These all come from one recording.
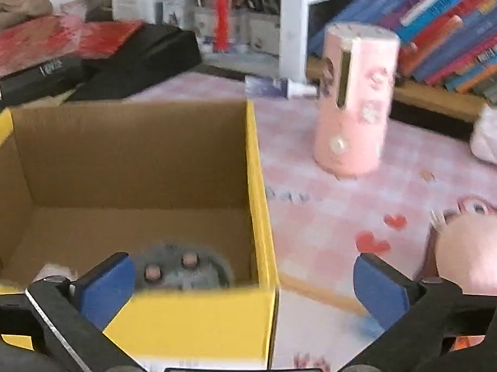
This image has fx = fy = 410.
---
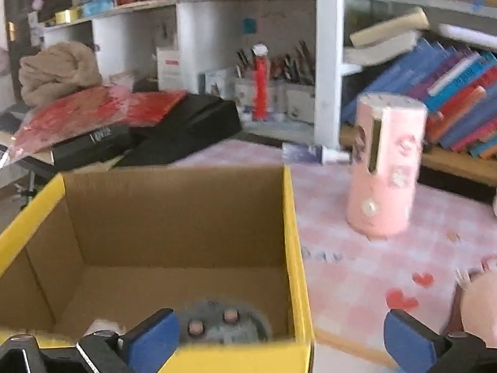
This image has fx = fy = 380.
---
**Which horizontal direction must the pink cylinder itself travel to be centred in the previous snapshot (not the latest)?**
left

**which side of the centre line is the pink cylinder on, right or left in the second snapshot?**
right

